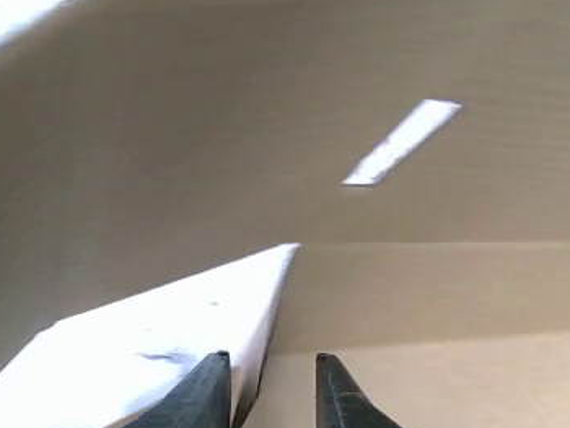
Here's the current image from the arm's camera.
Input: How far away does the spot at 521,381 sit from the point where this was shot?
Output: I'd say 21.4 cm.
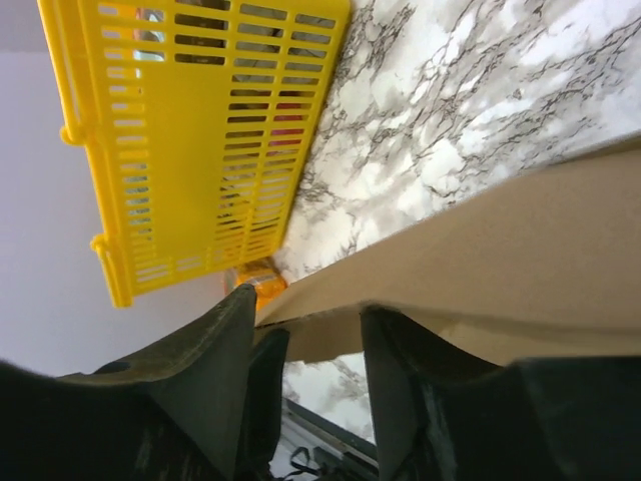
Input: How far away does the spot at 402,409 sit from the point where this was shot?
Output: I'd say 7.5 cm.
